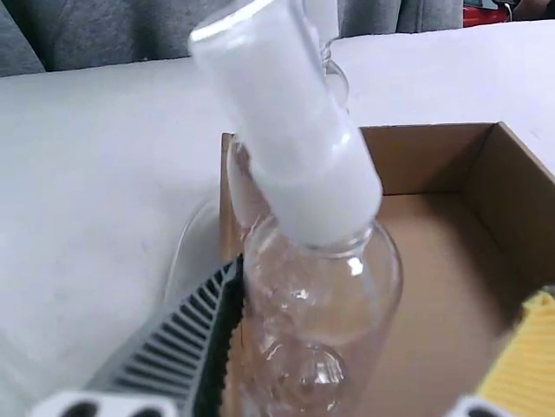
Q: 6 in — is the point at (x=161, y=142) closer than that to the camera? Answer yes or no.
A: No.
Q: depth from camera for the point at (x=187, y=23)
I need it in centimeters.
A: 36.8 cm.
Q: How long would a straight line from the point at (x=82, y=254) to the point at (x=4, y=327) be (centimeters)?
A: 5.5 cm.
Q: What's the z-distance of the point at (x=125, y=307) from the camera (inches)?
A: 8.3 in.
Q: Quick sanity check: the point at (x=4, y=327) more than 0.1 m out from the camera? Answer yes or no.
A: Yes.
